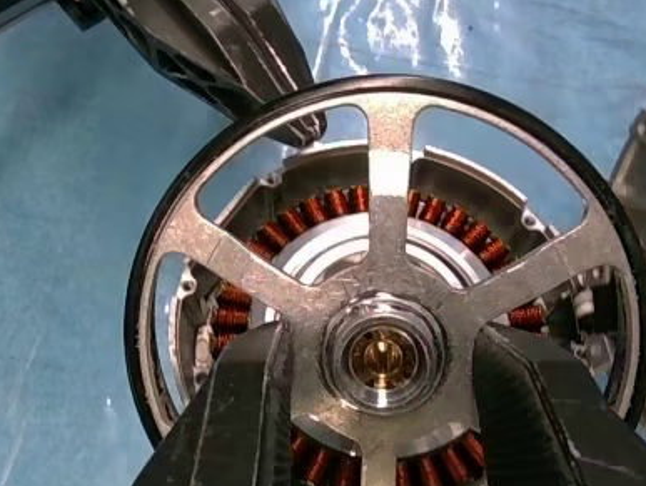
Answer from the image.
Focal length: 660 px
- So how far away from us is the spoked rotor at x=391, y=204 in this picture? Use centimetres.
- ~9.5 cm.
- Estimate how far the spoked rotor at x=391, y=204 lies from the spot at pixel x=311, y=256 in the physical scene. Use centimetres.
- ~4.5 cm.
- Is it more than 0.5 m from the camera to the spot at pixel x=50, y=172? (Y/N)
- N.
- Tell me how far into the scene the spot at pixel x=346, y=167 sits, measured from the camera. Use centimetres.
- ~14.5 cm.
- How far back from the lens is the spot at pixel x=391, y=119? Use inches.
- ~3.7 in.
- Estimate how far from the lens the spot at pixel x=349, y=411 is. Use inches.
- ~3.9 in.
